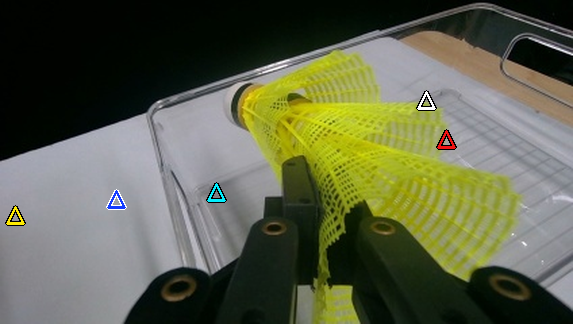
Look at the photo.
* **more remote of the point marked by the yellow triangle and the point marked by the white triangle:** point marked by the white triangle
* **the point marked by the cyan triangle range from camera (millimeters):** 212
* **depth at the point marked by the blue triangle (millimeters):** 213
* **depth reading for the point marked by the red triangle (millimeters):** 235
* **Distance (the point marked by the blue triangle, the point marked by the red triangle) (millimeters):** 257
